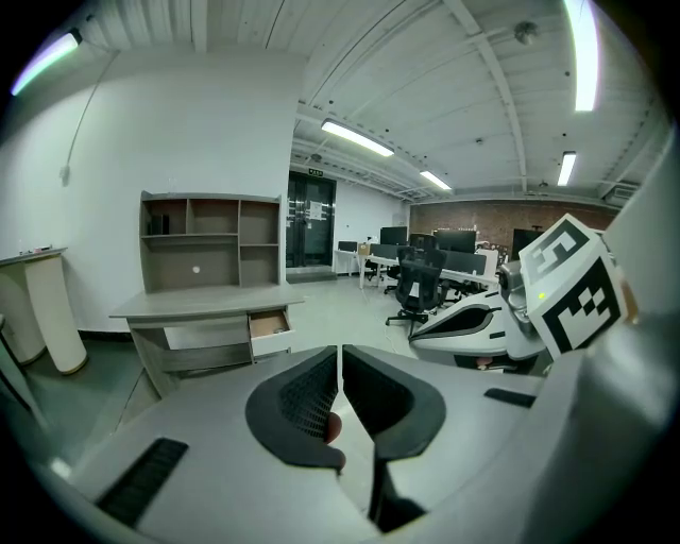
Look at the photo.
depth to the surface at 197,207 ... 30.4in
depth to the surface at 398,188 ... 180.1in
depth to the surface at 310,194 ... 149.5in
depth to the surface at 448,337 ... 5.1in
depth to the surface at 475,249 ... 64.4in
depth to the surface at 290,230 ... 147.8in
